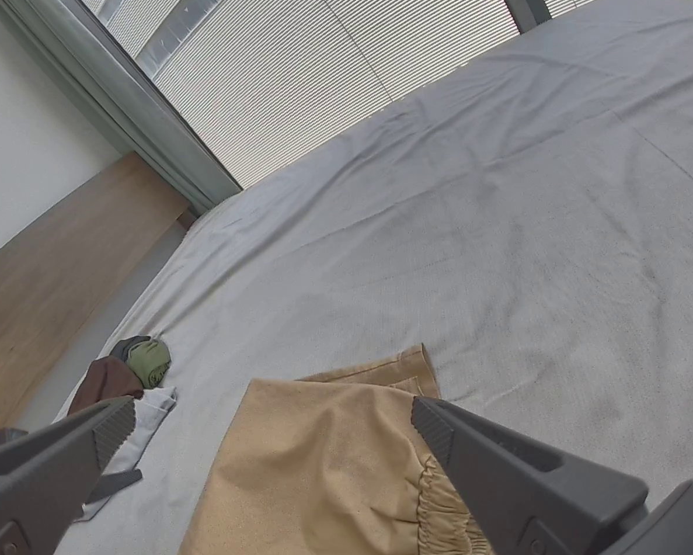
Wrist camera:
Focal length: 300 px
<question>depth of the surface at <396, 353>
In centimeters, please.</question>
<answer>28.6 centimeters.</answer>
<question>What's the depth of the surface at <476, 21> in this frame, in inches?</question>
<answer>32.9 inches.</answer>
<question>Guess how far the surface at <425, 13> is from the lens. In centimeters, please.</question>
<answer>83.4 centimeters.</answer>
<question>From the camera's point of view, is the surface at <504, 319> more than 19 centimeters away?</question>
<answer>Yes.</answer>
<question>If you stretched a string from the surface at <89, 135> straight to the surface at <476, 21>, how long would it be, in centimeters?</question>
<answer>168.3 centimeters.</answer>
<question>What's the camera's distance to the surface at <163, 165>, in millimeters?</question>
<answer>1132 millimeters.</answer>
